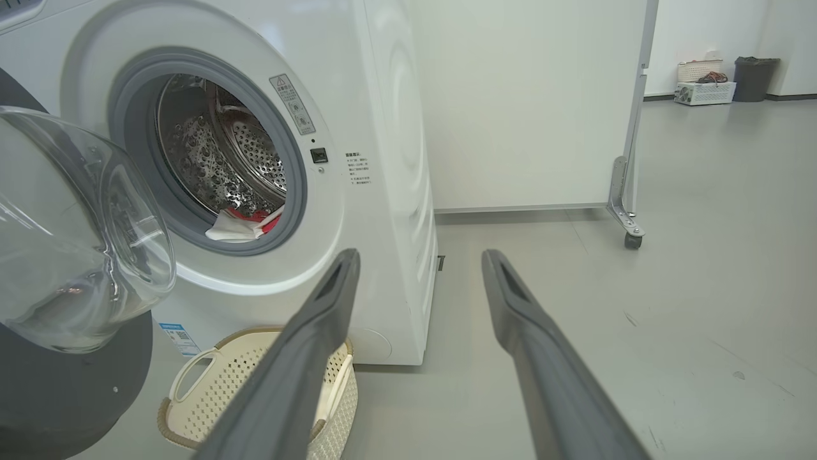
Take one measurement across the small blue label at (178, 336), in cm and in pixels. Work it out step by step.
True size: about 9.8 cm
Edge pixels: (168, 323), (194, 355)
Size in the image = sqrt((194 - 168)^2 + (355 - 323)^2) = 41 px
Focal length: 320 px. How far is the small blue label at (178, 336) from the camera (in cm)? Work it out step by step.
Depth = focal length * true size / size in the image = 320 * 9.8 / 41 = 76.5 cm
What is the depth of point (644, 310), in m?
0.742
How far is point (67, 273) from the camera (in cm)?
31.1
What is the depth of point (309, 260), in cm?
56.1
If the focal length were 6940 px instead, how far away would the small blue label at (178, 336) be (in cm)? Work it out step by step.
Depth = focal length * true size / size in the image = 6940 * 9.8 / 41 = 1658.8 cm
